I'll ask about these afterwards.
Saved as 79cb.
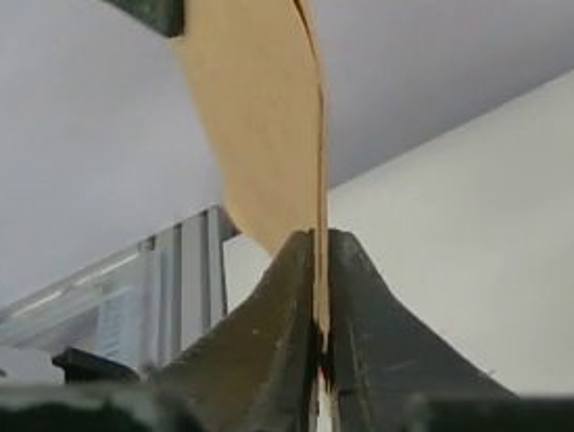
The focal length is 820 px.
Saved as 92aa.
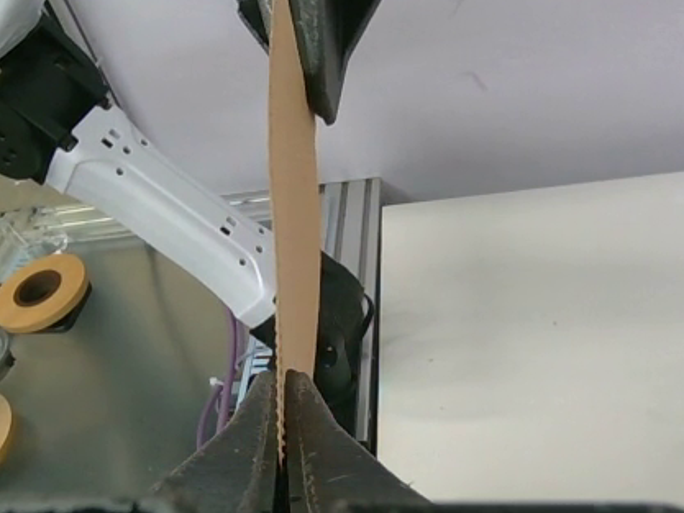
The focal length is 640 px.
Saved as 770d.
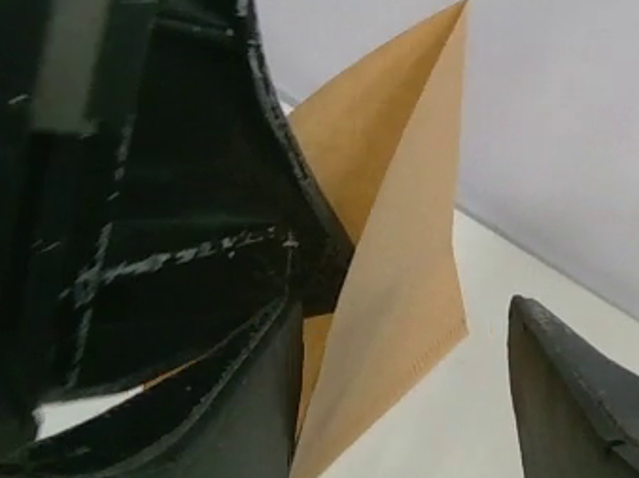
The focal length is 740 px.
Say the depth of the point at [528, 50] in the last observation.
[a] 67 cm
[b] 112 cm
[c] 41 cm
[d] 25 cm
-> a
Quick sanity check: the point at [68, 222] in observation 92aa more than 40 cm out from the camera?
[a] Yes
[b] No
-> a
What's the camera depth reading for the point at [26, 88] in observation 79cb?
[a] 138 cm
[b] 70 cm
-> b
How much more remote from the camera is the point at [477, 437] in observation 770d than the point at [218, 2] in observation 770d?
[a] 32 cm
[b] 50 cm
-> b
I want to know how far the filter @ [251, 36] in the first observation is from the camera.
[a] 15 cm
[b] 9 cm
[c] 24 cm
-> a
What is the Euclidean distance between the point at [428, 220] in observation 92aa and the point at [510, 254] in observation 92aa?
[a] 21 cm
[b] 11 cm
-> b
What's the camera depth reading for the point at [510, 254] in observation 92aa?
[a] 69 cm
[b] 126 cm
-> a
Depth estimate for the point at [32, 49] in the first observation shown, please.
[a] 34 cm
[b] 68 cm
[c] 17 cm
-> b
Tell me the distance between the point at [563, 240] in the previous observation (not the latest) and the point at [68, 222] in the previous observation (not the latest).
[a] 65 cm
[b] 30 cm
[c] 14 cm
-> a
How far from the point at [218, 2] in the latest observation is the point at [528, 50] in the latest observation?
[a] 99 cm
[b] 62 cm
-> b
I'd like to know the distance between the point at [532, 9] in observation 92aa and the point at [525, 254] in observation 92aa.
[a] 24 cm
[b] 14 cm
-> a
